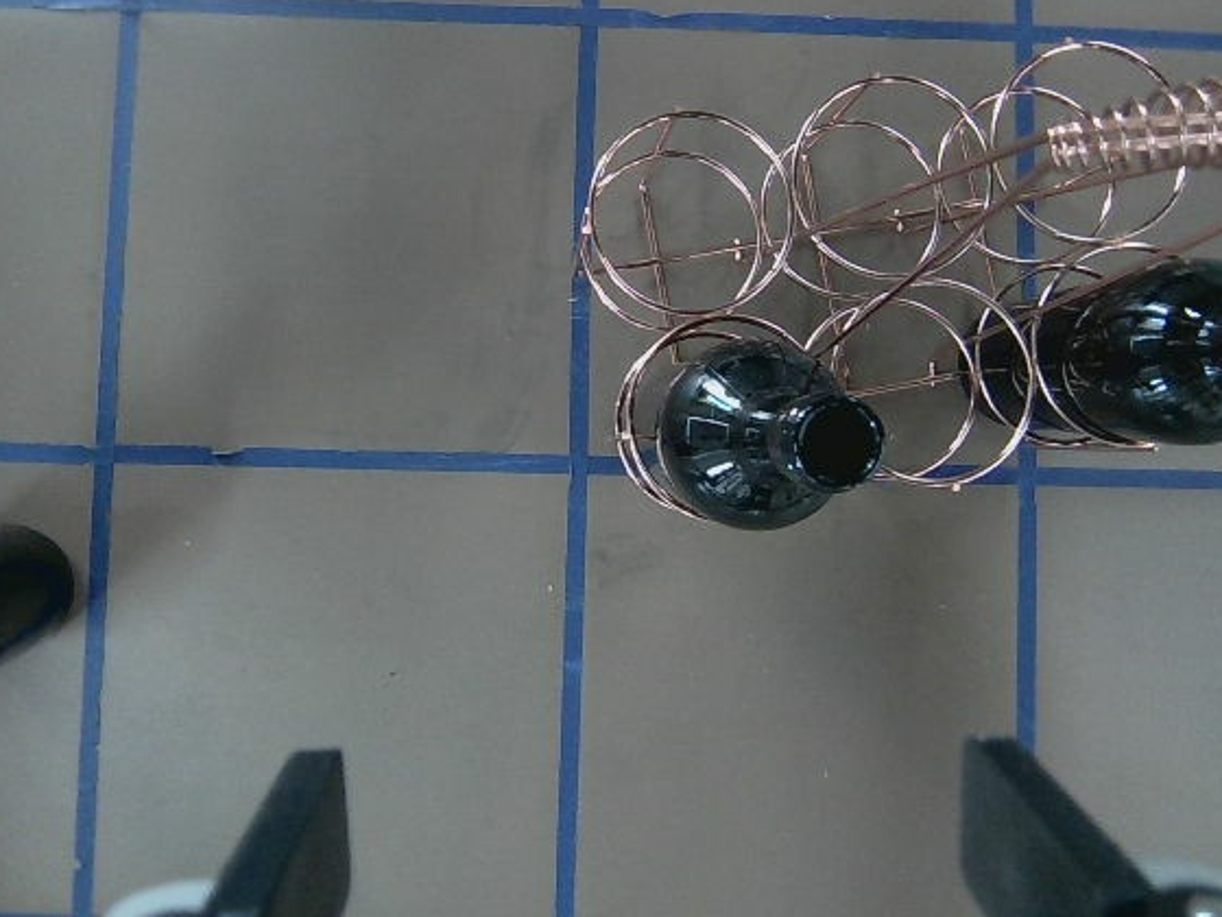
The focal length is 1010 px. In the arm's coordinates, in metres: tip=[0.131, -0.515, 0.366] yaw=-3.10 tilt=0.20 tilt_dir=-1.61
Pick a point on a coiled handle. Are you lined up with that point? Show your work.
Coiled handle: at (1209, 121)
Where the gripper would land: (587, 579)
Error right in the picture ≈ 0.127 m
Error up in the picture ≈ 0.121 m
Picture right, in the arm's axes = (cos(yaw), sin(yaw)) = (cos(-3.10), sin(-3.10)) = (-0.999, -0.042)
Picture up, in the arm's axes = (-sin(yaw), cos(yaw)) = (0.042, -0.999)
Move = error right · picture right + error up · picture up = 0.127 · (-0.999, -0.042) + 0.121 · (0.042, -0.999) = (-0.122, -0.126) m
Goal = tip + move = (0.131, -0.515) + (-0.122, -0.126) = (0.009, -0.641) m
Distance to move = √((-0.122)² + (-0.126)²) = 0.175 m
Lined up (within 0.02 m)? 0.175 ≥ 0.02, so no
